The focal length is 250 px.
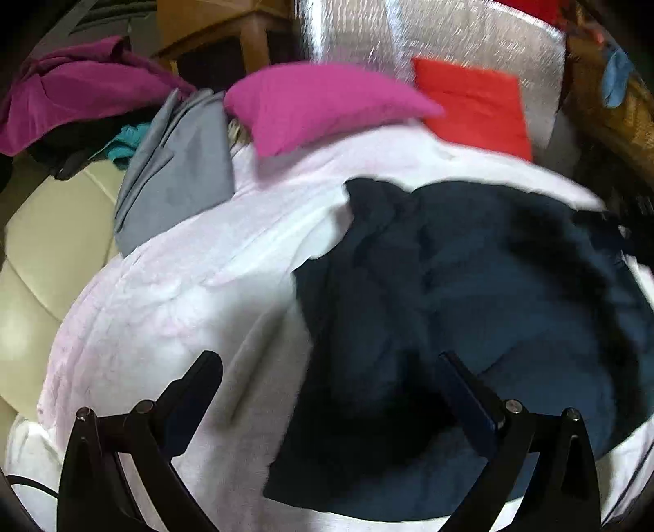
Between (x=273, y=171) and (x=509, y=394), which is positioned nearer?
(x=509, y=394)

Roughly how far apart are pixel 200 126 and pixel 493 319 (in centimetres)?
58.9

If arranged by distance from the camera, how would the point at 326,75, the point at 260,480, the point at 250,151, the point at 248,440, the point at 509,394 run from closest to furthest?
the point at 509,394
the point at 260,480
the point at 248,440
the point at 326,75
the point at 250,151

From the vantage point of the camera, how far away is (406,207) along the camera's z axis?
0.779 ft

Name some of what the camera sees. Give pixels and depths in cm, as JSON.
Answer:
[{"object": "dark navy cloth garment", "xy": [470, 327], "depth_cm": 14.1}, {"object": "white quilted cover", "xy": [164, 307], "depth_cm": 24.9}]

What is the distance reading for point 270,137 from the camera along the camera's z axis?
0.333 metres

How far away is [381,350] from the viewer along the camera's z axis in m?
0.138

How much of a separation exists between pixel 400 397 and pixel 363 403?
0.020m

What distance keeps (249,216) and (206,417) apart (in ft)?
0.953

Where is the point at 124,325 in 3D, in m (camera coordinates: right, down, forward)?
(-0.263, 0.058, 0.243)

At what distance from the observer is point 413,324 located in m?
0.149

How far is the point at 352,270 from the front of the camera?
186mm

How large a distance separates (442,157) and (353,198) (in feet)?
1.199

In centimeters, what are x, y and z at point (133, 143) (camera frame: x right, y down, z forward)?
(-39.9, -28.4, 34.4)

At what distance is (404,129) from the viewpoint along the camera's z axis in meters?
0.448

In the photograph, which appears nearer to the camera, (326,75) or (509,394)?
(509,394)

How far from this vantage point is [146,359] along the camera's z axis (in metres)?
0.209

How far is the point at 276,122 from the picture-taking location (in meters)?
0.328
